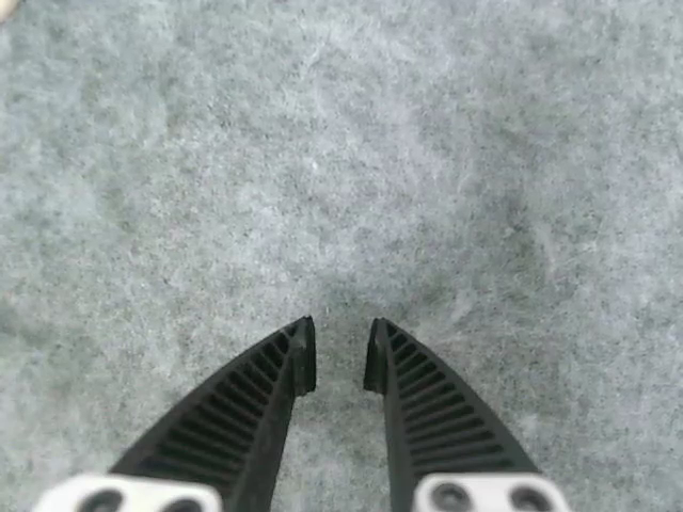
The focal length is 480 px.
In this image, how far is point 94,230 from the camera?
0.142 meters

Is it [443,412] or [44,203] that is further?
[44,203]

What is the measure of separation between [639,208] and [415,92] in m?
0.086

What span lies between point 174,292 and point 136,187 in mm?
34

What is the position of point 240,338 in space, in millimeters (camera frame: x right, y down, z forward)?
(-33, 25, 144)

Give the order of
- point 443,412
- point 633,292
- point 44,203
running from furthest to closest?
1. point 633,292
2. point 44,203
3. point 443,412

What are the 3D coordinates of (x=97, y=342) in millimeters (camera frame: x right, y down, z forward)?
(-73, 25, 139)

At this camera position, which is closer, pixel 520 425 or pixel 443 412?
pixel 443 412

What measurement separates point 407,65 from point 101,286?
0.117 metres

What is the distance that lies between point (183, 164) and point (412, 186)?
72 millimetres

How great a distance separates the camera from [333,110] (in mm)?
155

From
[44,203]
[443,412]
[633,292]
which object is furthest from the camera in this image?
[633,292]

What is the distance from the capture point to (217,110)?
5.91 inches

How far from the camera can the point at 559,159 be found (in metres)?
0.163

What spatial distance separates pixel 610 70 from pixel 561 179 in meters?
0.044

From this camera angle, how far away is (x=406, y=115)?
15.8 cm

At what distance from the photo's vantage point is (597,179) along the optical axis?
164 millimetres

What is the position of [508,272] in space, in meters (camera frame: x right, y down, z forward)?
(0.051, 0.005, 0.157)

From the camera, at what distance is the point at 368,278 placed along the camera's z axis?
0.498 feet

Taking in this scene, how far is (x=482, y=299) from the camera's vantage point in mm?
155

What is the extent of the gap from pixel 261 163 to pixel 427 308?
0.069 m

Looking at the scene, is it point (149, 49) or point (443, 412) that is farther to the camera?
point (149, 49)

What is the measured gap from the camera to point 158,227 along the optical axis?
144 millimetres
